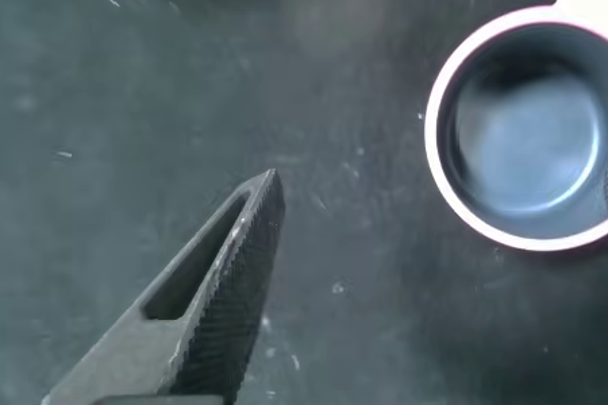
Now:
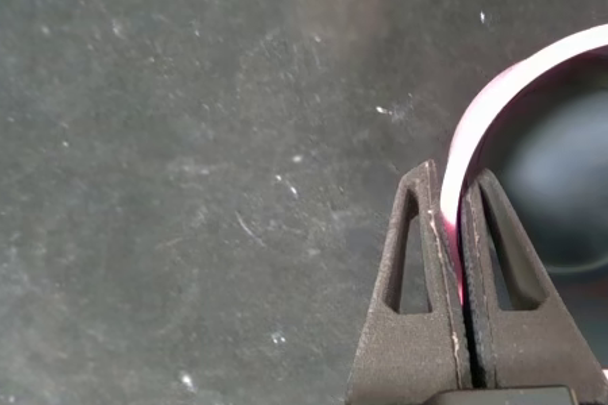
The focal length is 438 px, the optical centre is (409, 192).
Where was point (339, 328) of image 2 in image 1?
[384, 280]
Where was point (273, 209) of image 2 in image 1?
[340, 189]
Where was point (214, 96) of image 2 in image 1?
[305, 108]
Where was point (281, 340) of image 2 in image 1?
[339, 290]
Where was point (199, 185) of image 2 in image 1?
[289, 170]
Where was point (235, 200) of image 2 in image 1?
[314, 181]
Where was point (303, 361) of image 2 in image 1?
[355, 307]
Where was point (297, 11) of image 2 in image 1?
[365, 52]
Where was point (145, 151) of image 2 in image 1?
[253, 146]
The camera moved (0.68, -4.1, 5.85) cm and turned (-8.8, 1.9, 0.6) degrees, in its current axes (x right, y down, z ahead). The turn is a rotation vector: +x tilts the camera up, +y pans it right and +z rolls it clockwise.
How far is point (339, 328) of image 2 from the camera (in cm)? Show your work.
Same point in image 1: (384, 280)
Lens distortion: small
Corrected for the turn = (384, 280) rotated by (8.8, -1.9, -0.6) degrees = (371, 212)
Shift in y = 212 - 328 = -116 px
Pixels from centre = 212 - 192 = 20 px
Depth = (focal length * move down - pixels from centre * move ahead) / shift = (438 * (-4.1) - 20 * 5.85) / (-116) = (-1795.8 - 117) / (-116) = -1912.8 / (-116) = 16.5 cm
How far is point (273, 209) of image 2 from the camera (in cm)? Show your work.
Same point in image 1: (340, 189)
Lens distortion: small
Corrected for the turn = (340, 189) rotated by (8.8, -1.9, -0.6) degrees = (324, 122)
Shift in y = 122 - 209 = -87 px
Pixels from centre = 122 - 192 = -70 px
Depth = (focal length * move down - pixels from centre * move ahead) / shift = (438 * (-4.1) - (-70) * 5.85) / (-87) = (-1795.8 - (-409.5)) / (-87) = -1386.3 / (-87) = 15.9 cm
